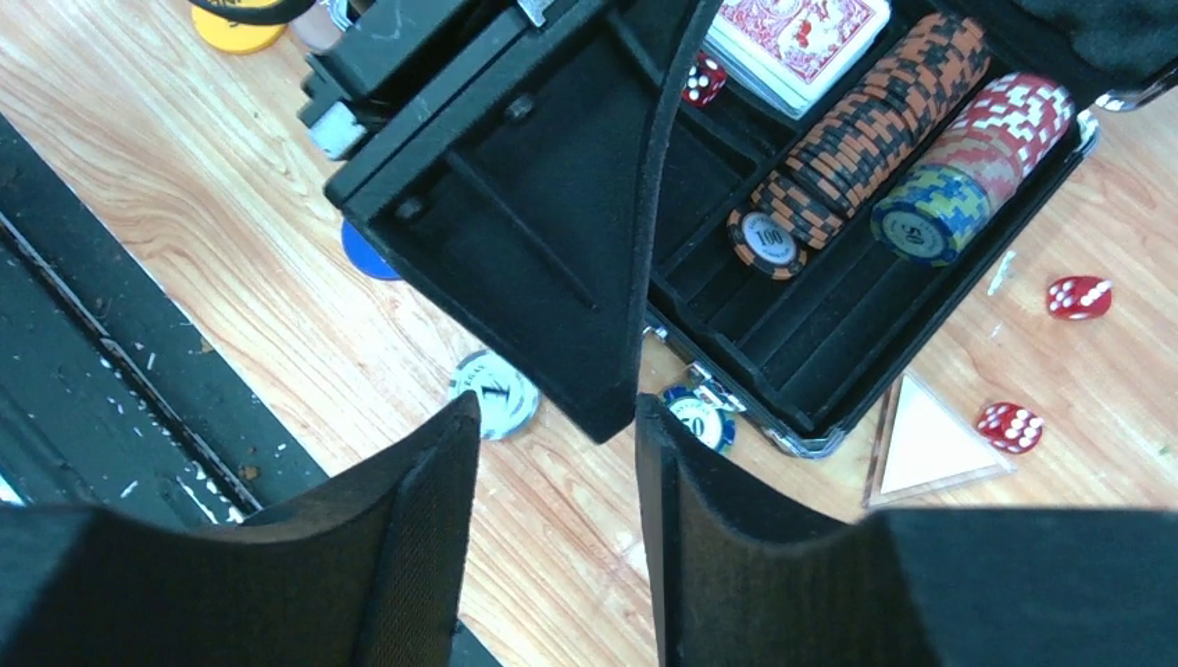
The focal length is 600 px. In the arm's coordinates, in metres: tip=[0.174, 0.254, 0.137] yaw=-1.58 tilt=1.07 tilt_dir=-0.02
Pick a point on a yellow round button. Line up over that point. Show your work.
Yellow round button: pixel (239, 38)
Going straight down, the gripper lands at: (560, 408)
Offset right in the picture ~ -0.169 m
Offset up in the picture ~ 0.196 m
Picture right, in the arm's axes = (cos(yaw), sin(yaw)) = (cos(-1.58), sin(-1.58)) = (-0.009, -1.000)
Picture up, in the arm's axes = (-sin(yaw), cos(yaw)) = (1.000, -0.009)
Move = offset right * picture right + offset up * picture up = -0.169 * (-0.009, -1.000) + 0.196 * (1.000, -0.009) = (0.198, 0.167) m
Target = tip + move = (0.174, 0.254) + (0.198, 0.167) = (0.372, 0.421) m
Length of the move = sqrt(0.198**2 + 0.167**2) = 0.259 m
Already lined up (within 0.02 m)? 0.259 >= 0.02, so no
